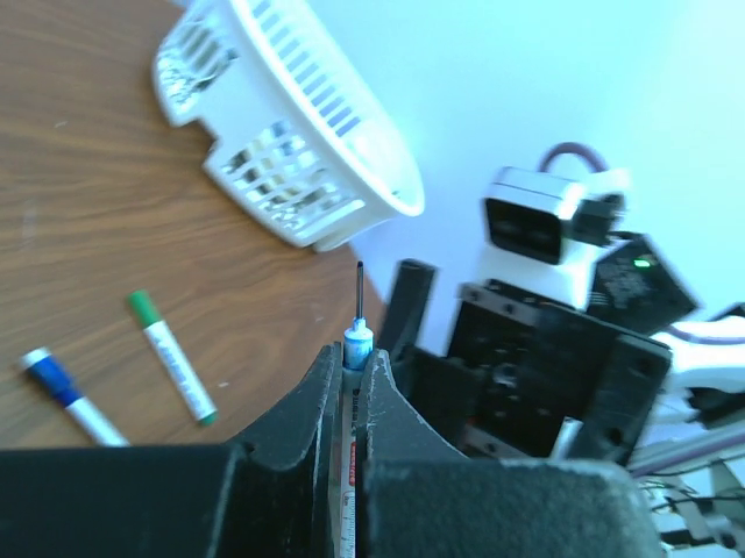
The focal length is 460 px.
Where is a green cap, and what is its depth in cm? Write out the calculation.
Pixel: (141, 302)
Edge pixels: (136, 292), (151, 323)
Apparent size = sqrt((151 - 136)**2 + (323 - 292)**2) = 34 px
Real size ~ 2.8 cm
Depth = focal length * real size / apparent size = 460 * 2.8 / 34 = 37.9 cm
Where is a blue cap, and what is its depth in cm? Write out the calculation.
Pixel: (37, 363)
Edge pixels: (29, 354), (76, 400)
Apparent size = sqrt((76 - 29)**2 + (400 - 354)**2) = 66 px
Real size ~ 4.0 cm
Depth = focal length * real size / apparent size = 460 * 4.0 / 66 = 27.9 cm
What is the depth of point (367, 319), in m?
0.722
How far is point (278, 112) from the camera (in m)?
0.473
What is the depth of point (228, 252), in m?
0.505
